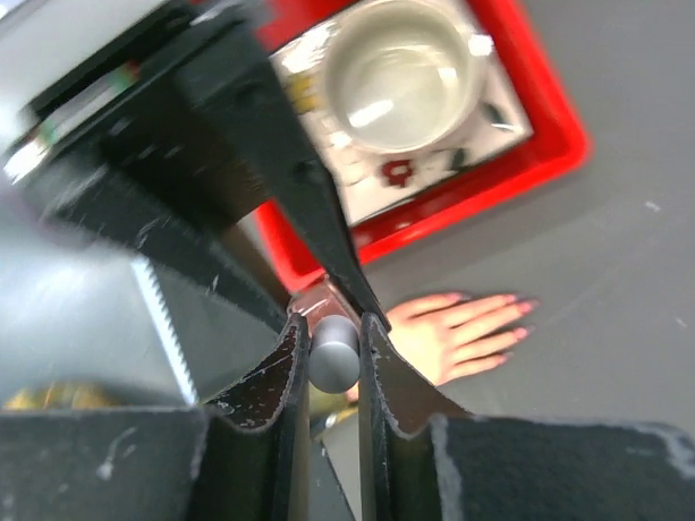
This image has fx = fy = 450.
- the spot at (244, 13) → the spot at (595, 366) length (inches): 18
- more distant of the spot at (109, 258) / the spot at (35, 446): spot at (109, 258)
- lens-to-spot at (342, 51) distance (inches): 17
- the spot at (244, 13)-the spot at (595, 366) closer to camera: spot at (244, 13)
- Euclidean the spot at (109, 258)–the spot at (448, 45) (inches): 18
- nearer item, the spot at (252, 69) vs the spot at (448, 45): spot at (252, 69)
- straight-line distance the spot at (252, 69) to the spot at (342, 51) (inches): 14
